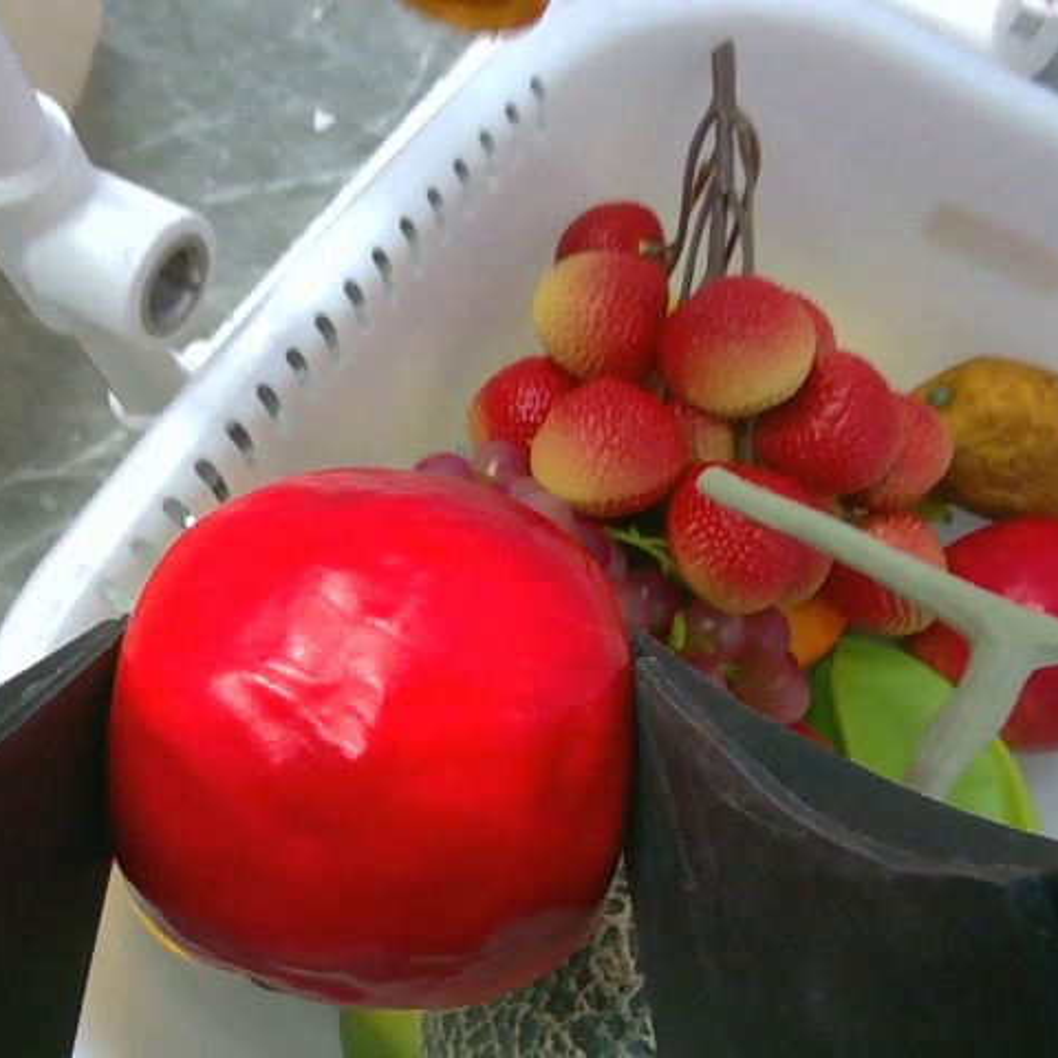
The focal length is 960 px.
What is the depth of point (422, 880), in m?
0.112
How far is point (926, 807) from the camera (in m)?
0.077
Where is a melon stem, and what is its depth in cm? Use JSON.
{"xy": [1001, 646], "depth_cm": 15.2}
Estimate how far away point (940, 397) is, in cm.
31.1
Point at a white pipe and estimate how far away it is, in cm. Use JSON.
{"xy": [1, 137], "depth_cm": 20.7}
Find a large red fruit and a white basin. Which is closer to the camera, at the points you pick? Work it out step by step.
Large red fruit: pixel (373, 730), depth ~ 11.2 cm
White basin: pixel (867, 133), depth ~ 28.7 cm
Depths: 11.2 < 28.7
Answer: large red fruit
